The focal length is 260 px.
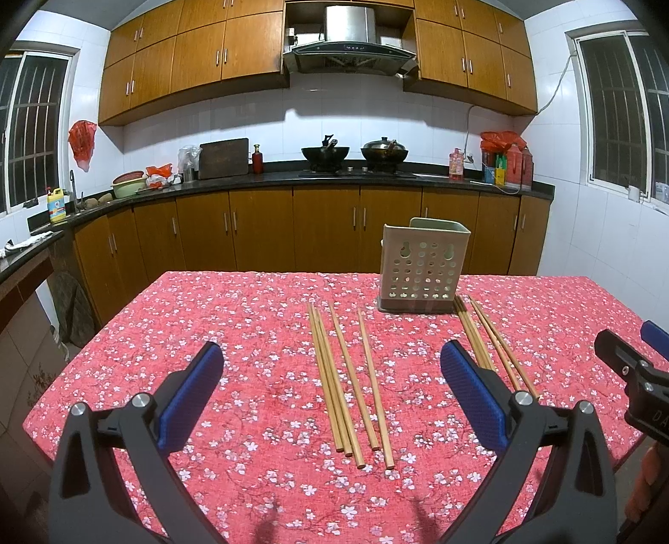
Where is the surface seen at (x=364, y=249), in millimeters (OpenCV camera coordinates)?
(178, -132, 1564)

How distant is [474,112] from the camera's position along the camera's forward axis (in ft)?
5.61

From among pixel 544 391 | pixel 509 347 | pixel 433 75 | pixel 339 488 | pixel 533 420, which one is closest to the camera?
pixel 533 420

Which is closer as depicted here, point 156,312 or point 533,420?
point 533,420

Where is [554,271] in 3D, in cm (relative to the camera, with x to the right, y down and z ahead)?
(169.1, -0.4, 149.0)

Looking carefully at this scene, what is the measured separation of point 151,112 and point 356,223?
6.374ft

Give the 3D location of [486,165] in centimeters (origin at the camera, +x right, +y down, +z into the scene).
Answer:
(126.7, -88.7, 179.6)

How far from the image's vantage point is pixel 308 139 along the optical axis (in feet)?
5.87

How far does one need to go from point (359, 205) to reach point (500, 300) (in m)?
1.12

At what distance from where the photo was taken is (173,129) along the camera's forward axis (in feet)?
5.42

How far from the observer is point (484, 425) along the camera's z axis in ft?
0.22

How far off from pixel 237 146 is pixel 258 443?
2.01m

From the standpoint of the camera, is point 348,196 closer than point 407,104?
Yes

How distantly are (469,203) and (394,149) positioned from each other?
0.59 meters

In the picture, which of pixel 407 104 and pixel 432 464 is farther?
pixel 407 104

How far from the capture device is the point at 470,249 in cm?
159.6

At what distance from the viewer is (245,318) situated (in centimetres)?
39.4

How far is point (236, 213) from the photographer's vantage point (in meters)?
1.43

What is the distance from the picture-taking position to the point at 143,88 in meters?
1.18

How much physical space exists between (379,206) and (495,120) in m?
1.55

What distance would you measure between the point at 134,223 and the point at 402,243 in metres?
1.81

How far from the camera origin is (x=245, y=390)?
26.1 centimetres

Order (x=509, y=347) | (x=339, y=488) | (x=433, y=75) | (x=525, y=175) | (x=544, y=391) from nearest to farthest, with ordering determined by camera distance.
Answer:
1. (x=339, y=488)
2. (x=544, y=391)
3. (x=509, y=347)
4. (x=433, y=75)
5. (x=525, y=175)
